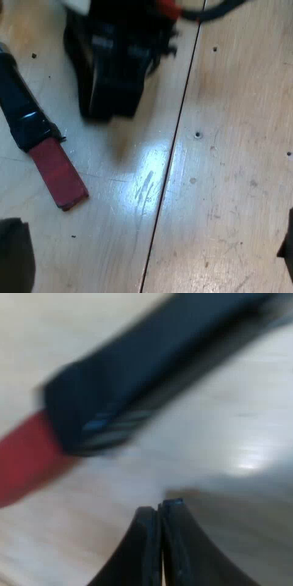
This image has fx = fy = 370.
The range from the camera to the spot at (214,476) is 12 centimeters.
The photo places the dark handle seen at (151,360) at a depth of 10 centimeters.
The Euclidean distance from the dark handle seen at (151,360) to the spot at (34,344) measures 8 centimeters.
